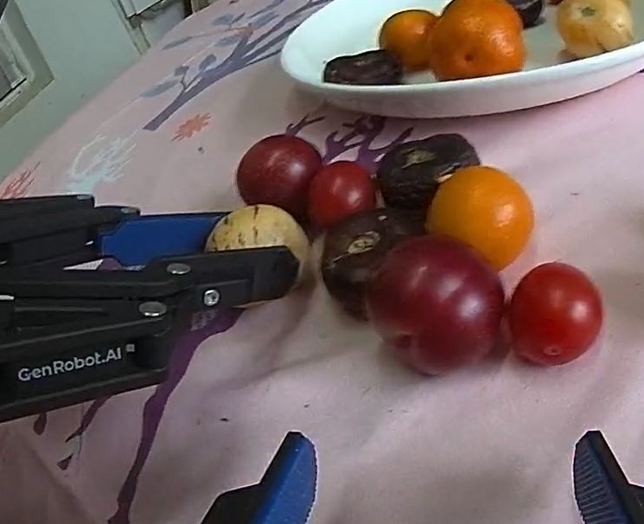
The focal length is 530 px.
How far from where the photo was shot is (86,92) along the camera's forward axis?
1.347 metres

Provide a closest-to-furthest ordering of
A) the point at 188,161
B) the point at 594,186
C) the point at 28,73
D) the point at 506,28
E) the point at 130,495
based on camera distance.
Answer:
the point at 130,495 → the point at 594,186 → the point at 506,28 → the point at 188,161 → the point at 28,73

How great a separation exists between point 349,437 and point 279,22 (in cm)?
44.9

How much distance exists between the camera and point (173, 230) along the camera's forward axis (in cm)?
20.5

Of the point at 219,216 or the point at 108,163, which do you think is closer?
the point at 219,216

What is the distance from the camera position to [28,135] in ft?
4.070

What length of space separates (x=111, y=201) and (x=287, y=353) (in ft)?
0.718

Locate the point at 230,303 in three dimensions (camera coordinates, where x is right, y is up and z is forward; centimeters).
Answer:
(-2.9, -1.3, 16.8)

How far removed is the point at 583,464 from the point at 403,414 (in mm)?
65

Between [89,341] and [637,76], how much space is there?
27.5 cm

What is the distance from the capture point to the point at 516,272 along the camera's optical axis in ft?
0.578

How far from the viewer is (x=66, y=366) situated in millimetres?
113

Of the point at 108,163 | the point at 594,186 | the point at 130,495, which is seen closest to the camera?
the point at 130,495

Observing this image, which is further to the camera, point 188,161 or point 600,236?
point 188,161

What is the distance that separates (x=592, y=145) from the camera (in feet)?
0.689

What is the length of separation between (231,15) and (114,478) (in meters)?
0.575

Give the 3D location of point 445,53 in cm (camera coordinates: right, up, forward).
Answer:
(5.3, 9.8, 23.1)

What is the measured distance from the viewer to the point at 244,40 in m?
0.498

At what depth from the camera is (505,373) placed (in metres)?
0.151

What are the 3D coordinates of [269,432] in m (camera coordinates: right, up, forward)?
(-0.019, -0.055, 0.169)

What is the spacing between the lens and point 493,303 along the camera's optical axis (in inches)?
5.60

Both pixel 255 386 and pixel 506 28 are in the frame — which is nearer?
pixel 255 386

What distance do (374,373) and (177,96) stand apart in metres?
0.362
